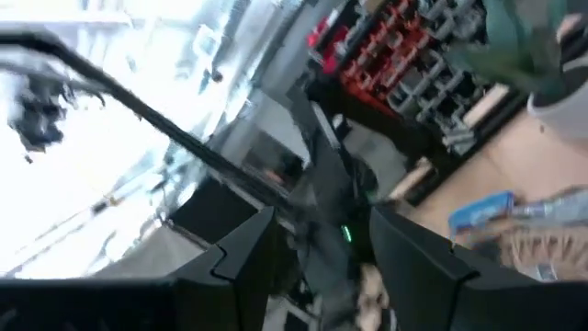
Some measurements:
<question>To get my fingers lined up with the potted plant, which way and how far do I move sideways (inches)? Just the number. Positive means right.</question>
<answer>+11.4</answer>
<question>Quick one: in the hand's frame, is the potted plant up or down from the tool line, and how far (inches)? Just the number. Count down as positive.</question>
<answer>-2.0</answer>
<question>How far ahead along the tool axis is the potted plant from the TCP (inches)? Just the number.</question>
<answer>12.8</answer>
